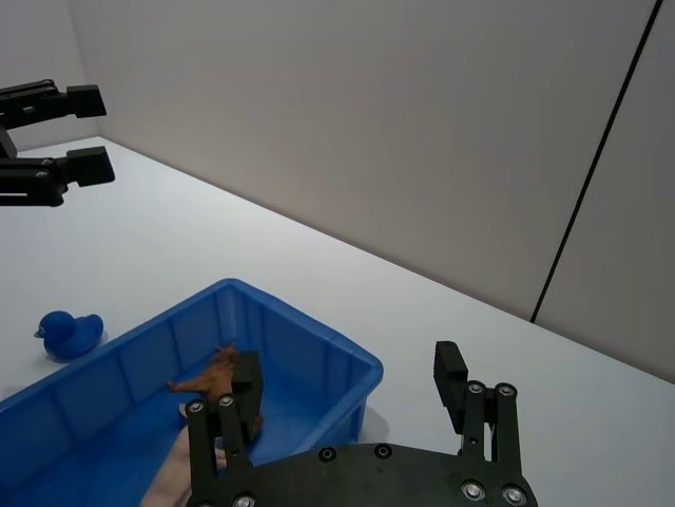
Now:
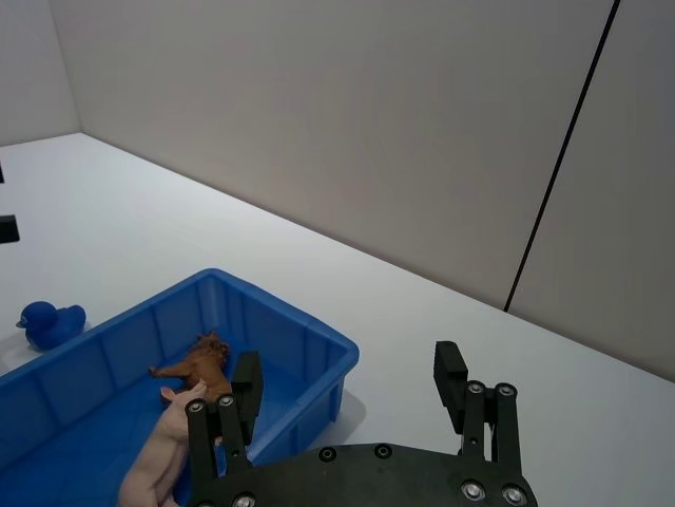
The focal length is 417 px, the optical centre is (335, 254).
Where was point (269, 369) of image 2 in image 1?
[289, 383]
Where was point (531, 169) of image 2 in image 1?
[562, 176]
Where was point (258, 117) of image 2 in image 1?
[277, 122]
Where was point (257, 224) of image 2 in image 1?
[275, 231]
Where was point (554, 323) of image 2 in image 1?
[585, 337]
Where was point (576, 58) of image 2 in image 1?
[614, 59]
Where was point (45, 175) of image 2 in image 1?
hidden
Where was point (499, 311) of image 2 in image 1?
[525, 321]
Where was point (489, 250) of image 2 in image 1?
[517, 260]
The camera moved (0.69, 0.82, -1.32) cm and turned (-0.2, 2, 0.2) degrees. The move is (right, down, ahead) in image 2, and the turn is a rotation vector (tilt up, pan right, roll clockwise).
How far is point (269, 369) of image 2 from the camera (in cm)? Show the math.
In image 1: (289, 383)
Lens distortion: small
Corrected for the turn = (289, 383) rotated by (0.2, -2, -0.2) degrees = (275, 382)
Shift in y = 382 − 369 = 13 px
Pixels from centre = 382 − 254 = 128 px
Depth = (focal length × move down − pixels from centre × move ahead) / shift = (417 × 0.82 − 128 × (-1.32)) / 13 = (341.94 − (-168.96)) / 13 = 510.9 / 13 = 39.3 cm
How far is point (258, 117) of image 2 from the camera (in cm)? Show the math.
In image 1: (277, 122)
Lens distortion: small
Corrected for the turn = (277, 122) rotated by (0.2, -2, -0.2) degrees = (262, 120)
Shift in x = 262 − 258 = 4 px, too small to triangulate
Estimated depth ≈ 60.7 cm
